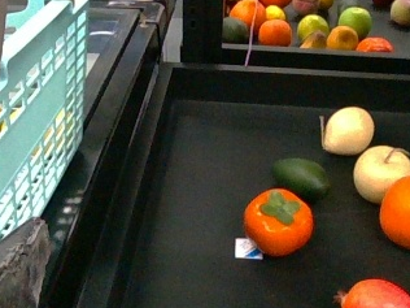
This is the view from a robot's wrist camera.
estimated width of the persimmon at 276,221 (centimetres)	8.7
